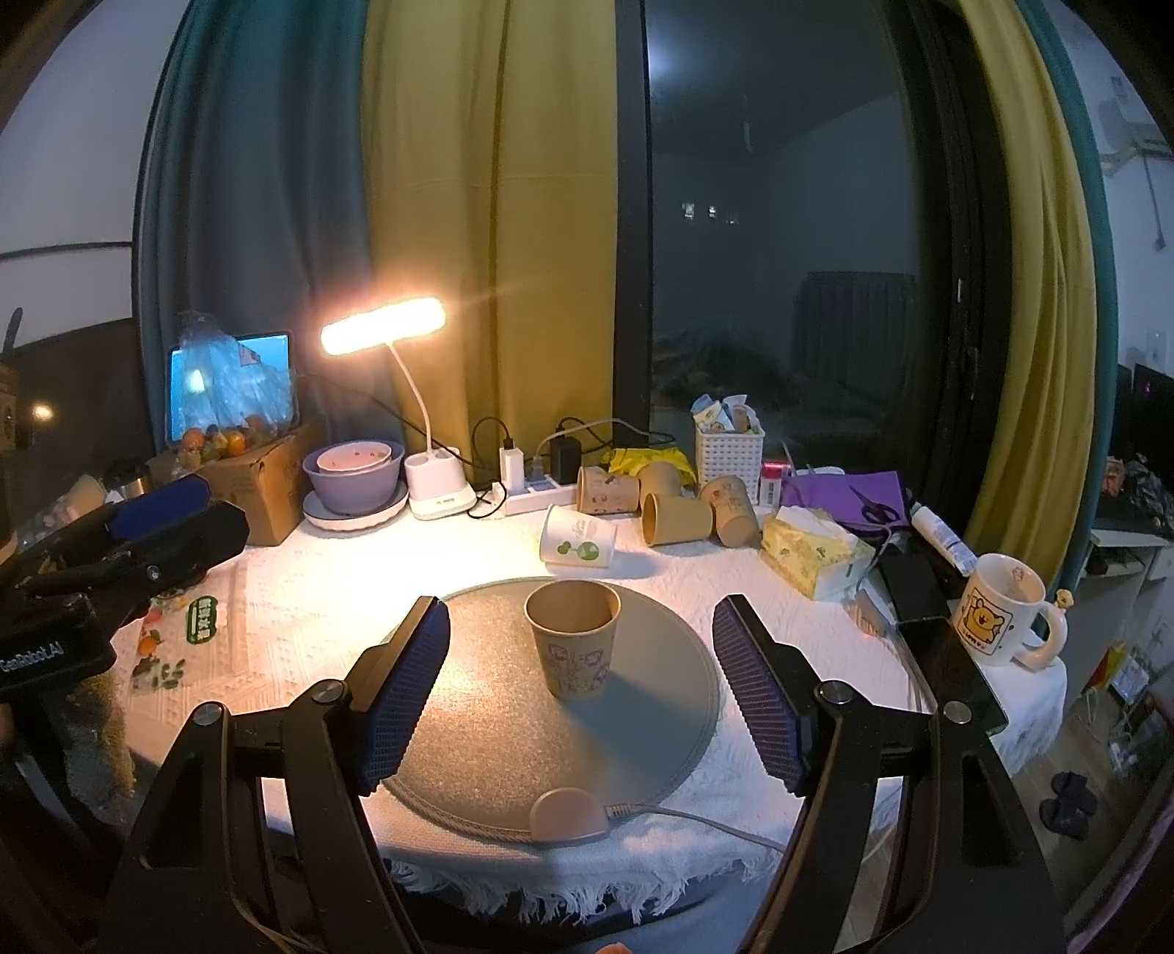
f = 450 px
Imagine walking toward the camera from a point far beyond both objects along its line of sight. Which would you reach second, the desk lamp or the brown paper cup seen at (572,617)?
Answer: the brown paper cup
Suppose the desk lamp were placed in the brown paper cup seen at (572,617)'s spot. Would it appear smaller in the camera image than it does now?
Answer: no
